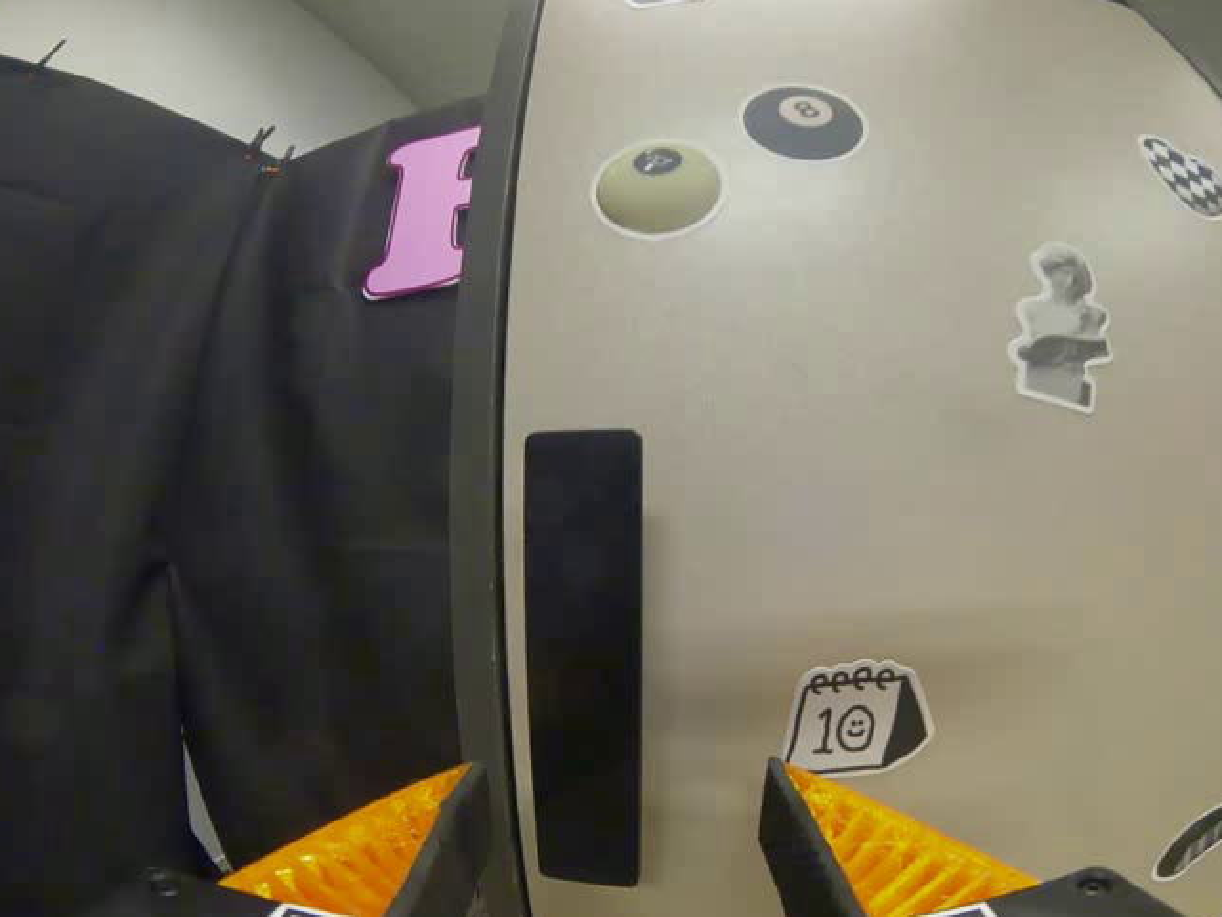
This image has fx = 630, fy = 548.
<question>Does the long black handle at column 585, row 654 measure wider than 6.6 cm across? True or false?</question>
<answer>false</answer>
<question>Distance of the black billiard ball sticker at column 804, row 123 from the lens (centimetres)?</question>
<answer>16.9 cm</answer>
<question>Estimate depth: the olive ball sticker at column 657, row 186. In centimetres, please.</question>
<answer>18.1 cm</answer>
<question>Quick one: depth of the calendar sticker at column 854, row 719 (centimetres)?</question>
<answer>17.3 cm</answer>
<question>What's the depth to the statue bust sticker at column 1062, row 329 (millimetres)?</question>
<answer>155 mm</answer>
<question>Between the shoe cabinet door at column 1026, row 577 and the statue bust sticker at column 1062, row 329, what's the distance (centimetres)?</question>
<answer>9.0 cm</answer>
